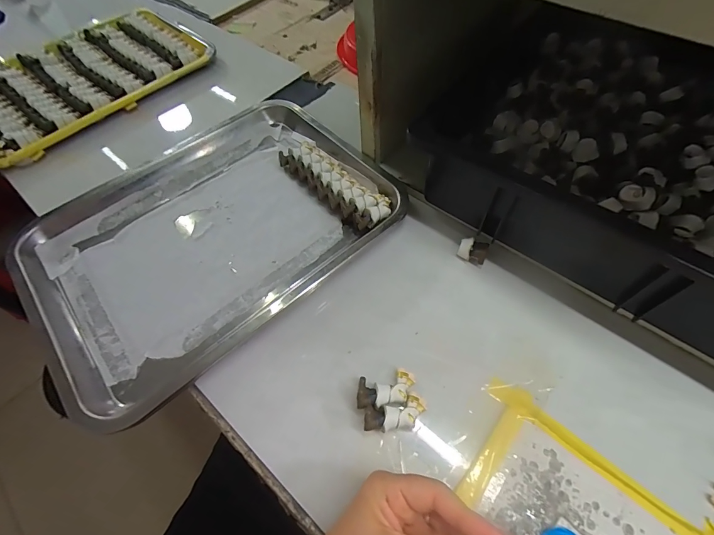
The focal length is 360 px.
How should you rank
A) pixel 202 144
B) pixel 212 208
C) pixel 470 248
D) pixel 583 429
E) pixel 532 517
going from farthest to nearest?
pixel 202 144 → pixel 212 208 → pixel 470 248 → pixel 583 429 → pixel 532 517

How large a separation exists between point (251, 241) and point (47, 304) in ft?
0.651

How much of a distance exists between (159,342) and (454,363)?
26.0 cm

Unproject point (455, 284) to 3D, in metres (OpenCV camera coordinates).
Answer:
(0.093, 0.016, 0.338)

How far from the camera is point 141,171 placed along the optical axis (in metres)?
0.398

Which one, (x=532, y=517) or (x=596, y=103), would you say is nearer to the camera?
(x=532, y=517)

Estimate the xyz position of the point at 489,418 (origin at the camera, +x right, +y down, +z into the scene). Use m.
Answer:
(0.104, 0.118, 0.279)

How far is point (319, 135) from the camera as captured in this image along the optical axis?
436 mm

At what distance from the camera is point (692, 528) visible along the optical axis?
236mm

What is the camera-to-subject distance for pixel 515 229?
0.336 meters

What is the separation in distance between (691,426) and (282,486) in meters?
0.317

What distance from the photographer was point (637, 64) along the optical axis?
0.379 metres

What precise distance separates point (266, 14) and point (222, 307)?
0.603 metres

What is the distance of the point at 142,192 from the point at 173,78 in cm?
23.0

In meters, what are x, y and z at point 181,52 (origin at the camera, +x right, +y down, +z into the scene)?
(-0.264, -0.324, 0.535)

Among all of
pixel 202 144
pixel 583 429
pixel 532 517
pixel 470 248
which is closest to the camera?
pixel 532 517

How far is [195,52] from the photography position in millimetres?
540

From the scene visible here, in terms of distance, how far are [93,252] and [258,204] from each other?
0.174 metres

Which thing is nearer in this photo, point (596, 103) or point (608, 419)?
point (608, 419)

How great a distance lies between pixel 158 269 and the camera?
1.160 feet

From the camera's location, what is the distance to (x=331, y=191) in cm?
37.0

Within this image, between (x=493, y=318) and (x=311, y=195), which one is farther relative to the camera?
(x=311, y=195)

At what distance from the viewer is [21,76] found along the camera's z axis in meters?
0.536
